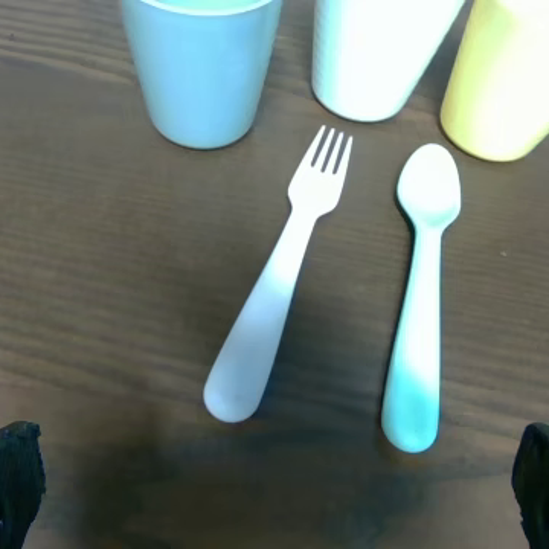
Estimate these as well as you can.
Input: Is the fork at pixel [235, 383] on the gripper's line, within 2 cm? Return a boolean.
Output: False
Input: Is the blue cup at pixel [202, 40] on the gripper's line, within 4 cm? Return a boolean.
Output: False
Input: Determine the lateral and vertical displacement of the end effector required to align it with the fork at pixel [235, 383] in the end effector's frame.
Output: To center the fork at pixel [235, 383] on the tool axis, the gripper moves 1.3 cm to the left and 5.1 cm down.
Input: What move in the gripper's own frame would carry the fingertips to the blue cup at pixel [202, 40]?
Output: Measured from the fingertips in the tool frame, the blue cup at pixel [202, 40] lies 2.7 cm to the left, 7.0 cm up and 14.7 cm forward.
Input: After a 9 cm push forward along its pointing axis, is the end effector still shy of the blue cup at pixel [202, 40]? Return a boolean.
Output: True
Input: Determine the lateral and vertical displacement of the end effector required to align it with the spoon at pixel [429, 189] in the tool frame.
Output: Just 8.1 cm to the right and 0.0 cm up.
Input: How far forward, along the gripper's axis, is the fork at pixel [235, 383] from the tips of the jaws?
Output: Roughly 8.5 cm ahead of the tips.
